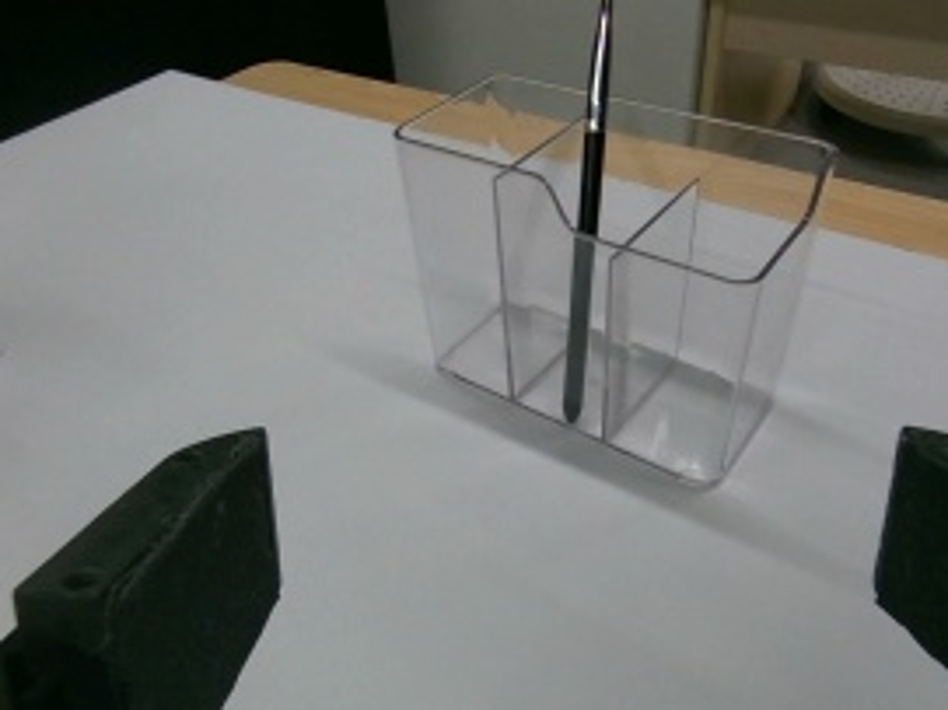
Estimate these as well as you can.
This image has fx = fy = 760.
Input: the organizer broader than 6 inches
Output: no
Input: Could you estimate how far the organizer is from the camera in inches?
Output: approx. 9.8 inches
